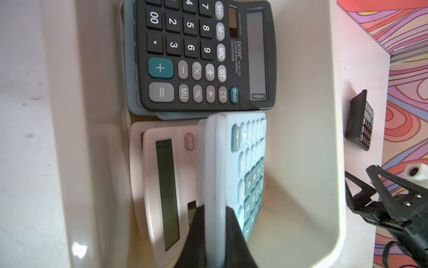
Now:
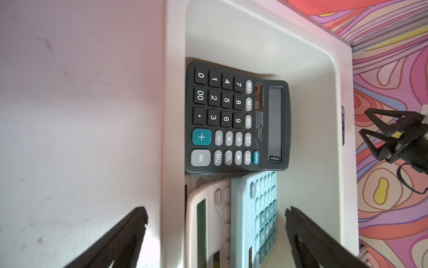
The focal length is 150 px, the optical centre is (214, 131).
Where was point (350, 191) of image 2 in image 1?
hidden
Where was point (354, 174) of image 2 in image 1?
hidden
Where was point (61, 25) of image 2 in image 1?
out of view
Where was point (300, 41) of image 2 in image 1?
out of view
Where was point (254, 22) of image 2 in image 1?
out of view
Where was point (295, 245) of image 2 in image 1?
on the gripper
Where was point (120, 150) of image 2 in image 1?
hidden
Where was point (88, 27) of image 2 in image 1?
out of view
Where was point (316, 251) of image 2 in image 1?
on the gripper
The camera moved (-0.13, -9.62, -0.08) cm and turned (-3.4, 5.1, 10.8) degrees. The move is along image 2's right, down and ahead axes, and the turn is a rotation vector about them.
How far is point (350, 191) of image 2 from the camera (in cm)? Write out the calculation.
In image 1: hidden, so can't triangulate
Depth by eye ≈ 52.1 cm
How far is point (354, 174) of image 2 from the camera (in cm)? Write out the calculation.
In image 1: hidden, so can't triangulate
Depth by eye ≈ 53.9 cm
